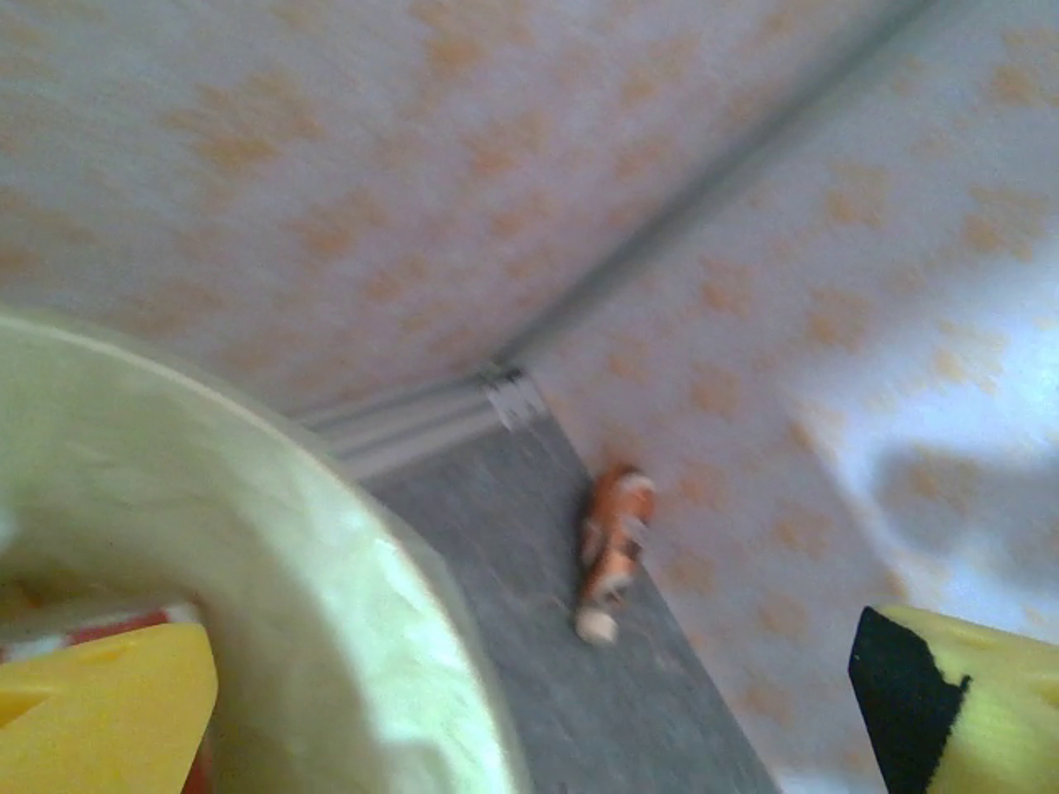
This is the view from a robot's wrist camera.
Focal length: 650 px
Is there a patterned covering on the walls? Yes, the walls have a blotchy floral-looking pattern.
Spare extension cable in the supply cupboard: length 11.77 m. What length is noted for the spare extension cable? 11.77 m
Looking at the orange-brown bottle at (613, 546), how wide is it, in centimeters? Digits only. 5.4
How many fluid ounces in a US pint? 16 US fluid ounces
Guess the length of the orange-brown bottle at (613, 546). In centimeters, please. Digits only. 16.8
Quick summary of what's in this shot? A blurry view down into a room corner, with patterned walls, a grey floor with a small orange-brown object on it, a big pale green round container at left, and yellow gripper fingers at the bottom edges.
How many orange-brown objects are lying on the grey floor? Just one.
